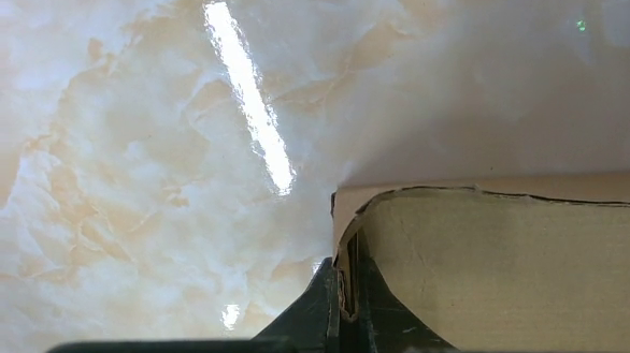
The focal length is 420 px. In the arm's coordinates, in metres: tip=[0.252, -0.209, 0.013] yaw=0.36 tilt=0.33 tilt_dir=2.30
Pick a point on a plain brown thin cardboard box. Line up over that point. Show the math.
Plain brown thin cardboard box: pixel (545, 262)
Going straight down, the gripper lands at: (353, 259)
Gap right in the picture ≈ 0.065 m
Gap up in the picture ≈ 0.006 m
Picture right, in the arm's axes = (cos(yaw), sin(yaw)) = (cos(0.36), sin(0.36)) = (0.936, 0.352)
Picture up, in the arm's axes = (-sin(yaw), cos(yaw)) = (-0.352, 0.936)
Move = gap right * picture right + gap up * picture up = 0.065 * (0.936, 0.352) + 0.006 * (-0.352, 0.936) = (0.059, 0.028) m
Target = tip + move = (0.252, -0.209) + (0.059, 0.028) = (0.311, -0.181) m
Distance to move = sqrt(0.059^2 + 0.028^2) = 0.065 m
Lined up already (within 0.02 m)? 0.065 >= 0.02, so no
